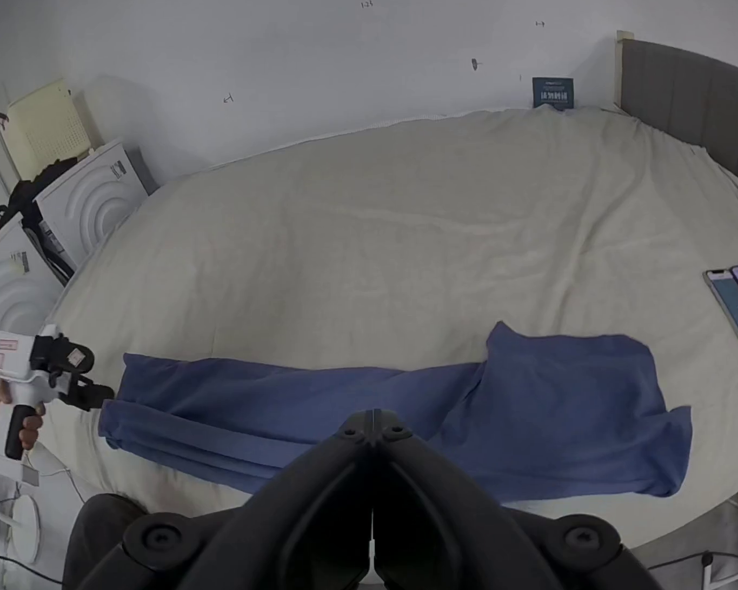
**Question:** Which is closest to the camera between the point at <529, 351> and the point at <147, 159>?
**Answer:** The nearer one is the point at <529, 351>.

**Question:** What's the depth to the point at <522, 309>? Measure in inches.
**Answer:** The depth is 12.5 inches.

**Question:** Does the gap between the lens and the point at <488, 453> exceed 13 inches?
**Answer:** No

**Question:** Need depth of the point at <370, 289> from the camera. Measure in inches.
**Answer:** 15.4 inches or so.

**Question:** What's the distance to the point at <556, 480> from the camera position? Measure in inches.
**Answer:** About 7.6 inches.

